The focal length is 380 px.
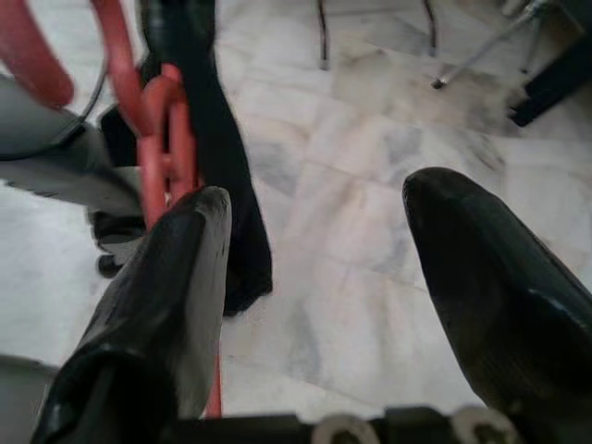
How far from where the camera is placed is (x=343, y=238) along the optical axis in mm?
1030

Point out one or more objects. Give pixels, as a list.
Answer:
- red hanger (159, 125)

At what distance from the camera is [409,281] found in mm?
1010

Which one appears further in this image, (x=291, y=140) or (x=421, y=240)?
(x=291, y=140)

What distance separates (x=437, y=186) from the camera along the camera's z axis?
0.085 meters

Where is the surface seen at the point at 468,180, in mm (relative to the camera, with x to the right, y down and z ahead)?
(39, -8, 84)

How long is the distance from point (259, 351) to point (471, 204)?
0.868 m

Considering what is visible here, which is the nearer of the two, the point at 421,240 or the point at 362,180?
the point at 421,240

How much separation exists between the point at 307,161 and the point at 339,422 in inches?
42.44

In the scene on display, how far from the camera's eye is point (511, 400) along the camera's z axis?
0.066 metres

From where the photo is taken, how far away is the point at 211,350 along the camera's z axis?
0.249ft

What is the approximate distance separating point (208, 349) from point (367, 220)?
1018 millimetres

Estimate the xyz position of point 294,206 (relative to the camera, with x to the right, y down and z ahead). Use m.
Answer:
(0.000, -0.030, 1.044)

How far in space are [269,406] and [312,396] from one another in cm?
9.9

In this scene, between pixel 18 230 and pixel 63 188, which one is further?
pixel 18 230

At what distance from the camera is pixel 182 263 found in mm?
63

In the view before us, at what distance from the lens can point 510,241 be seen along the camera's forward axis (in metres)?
0.063

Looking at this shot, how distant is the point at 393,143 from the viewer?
1.204 metres
